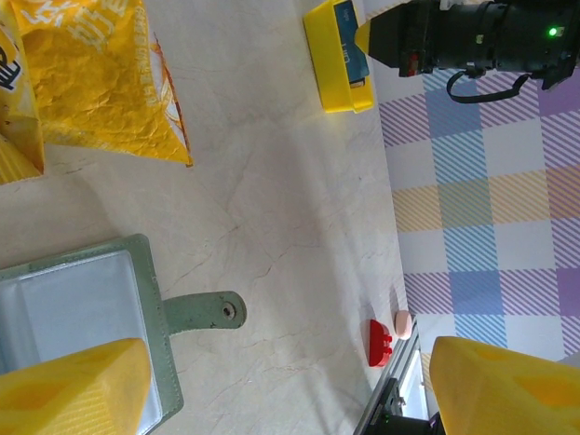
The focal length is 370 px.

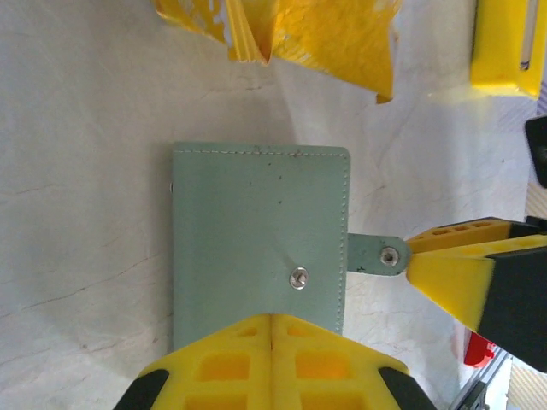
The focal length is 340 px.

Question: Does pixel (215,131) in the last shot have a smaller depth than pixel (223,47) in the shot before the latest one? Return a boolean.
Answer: true

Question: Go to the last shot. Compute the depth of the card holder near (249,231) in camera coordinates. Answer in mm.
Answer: 126

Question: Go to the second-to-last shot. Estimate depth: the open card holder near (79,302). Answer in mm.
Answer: 161

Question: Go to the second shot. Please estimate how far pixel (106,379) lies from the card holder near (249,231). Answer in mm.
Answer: 72

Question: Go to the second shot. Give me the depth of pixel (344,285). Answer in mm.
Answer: 144

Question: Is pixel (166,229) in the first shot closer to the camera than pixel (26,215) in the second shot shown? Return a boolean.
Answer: false

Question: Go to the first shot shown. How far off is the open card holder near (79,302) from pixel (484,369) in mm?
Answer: 160

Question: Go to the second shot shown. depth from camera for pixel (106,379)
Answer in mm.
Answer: 116

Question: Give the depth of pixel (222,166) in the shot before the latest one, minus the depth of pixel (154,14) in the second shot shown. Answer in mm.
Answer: 158

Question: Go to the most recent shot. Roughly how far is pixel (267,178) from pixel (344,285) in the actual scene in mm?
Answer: 59

